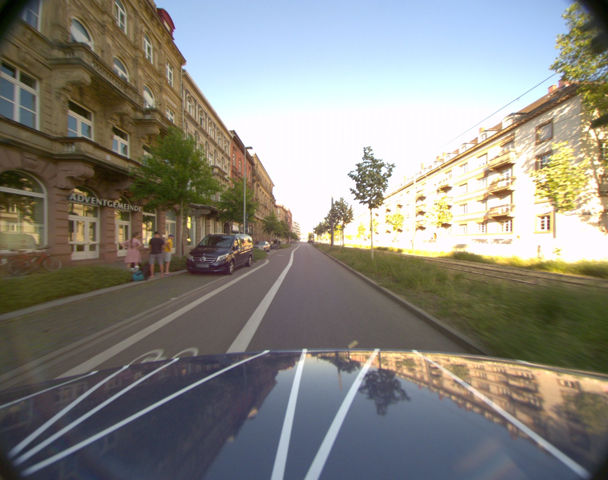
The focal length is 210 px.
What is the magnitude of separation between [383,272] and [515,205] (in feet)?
91.0

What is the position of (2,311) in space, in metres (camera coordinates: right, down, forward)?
(-5.94, 1.36, 4.19)

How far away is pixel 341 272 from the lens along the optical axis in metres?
10.4

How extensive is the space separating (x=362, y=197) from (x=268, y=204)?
52494 millimetres

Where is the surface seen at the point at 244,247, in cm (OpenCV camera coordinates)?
(-344, 29, 1211)

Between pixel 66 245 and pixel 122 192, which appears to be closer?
pixel 66 245

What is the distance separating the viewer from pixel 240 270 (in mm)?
12044

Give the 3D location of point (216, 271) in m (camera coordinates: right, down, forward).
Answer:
(-3.72, 1.24, 8.98)

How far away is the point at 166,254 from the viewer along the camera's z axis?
28.4 ft

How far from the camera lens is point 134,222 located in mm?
13778

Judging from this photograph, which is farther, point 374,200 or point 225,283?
point 374,200

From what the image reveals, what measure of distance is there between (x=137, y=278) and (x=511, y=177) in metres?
35.7

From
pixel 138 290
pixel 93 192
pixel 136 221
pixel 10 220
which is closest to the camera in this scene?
pixel 138 290

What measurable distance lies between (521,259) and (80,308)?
18.6 m

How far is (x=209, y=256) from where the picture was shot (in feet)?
29.4

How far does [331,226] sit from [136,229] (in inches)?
893

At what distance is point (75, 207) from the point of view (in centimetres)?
1101

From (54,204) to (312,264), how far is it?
12882 mm

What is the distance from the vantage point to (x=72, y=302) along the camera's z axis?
5.38 m

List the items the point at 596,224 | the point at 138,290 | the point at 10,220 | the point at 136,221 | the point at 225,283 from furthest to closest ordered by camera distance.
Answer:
the point at 596,224 > the point at 136,221 > the point at 10,220 > the point at 225,283 > the point at 138,290

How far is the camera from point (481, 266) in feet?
41.5

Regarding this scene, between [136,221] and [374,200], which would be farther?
[136,221]

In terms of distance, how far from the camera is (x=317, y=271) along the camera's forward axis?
36.8ft
